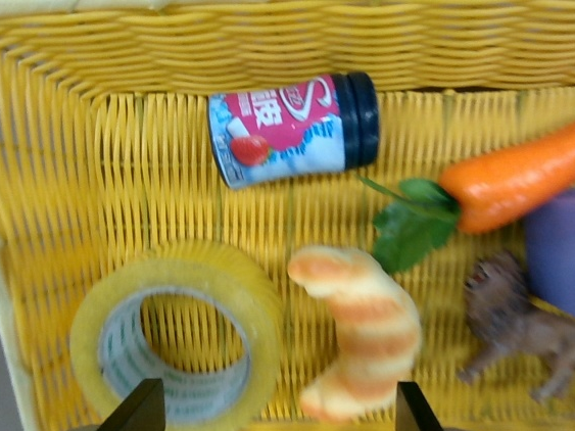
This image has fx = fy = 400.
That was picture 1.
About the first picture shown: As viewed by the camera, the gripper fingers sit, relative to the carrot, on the left.
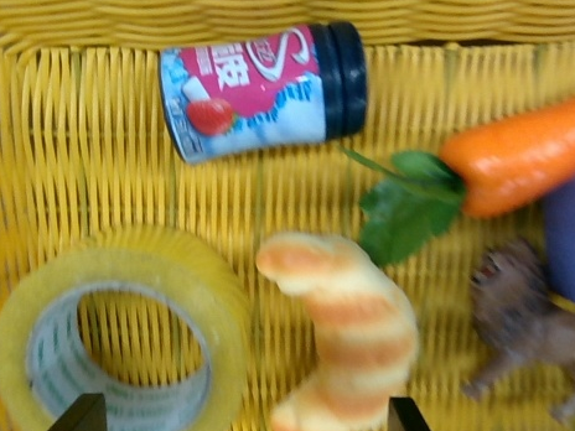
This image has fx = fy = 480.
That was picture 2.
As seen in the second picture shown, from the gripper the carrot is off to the right.
